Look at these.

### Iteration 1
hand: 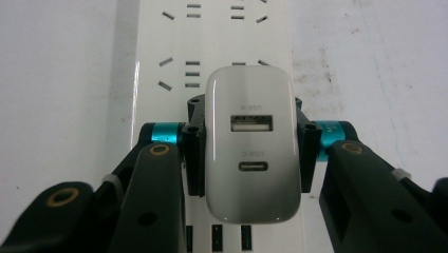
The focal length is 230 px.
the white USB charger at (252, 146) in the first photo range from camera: 3.4 inches
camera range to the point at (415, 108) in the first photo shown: 6.4 inches

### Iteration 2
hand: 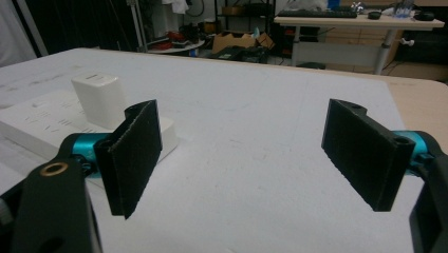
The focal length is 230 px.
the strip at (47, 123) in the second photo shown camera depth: 9.7 inches
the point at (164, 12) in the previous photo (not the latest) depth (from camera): 5.1 inches
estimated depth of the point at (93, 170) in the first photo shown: 5.4 inches
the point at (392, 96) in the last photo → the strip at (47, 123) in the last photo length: 18.4 inches
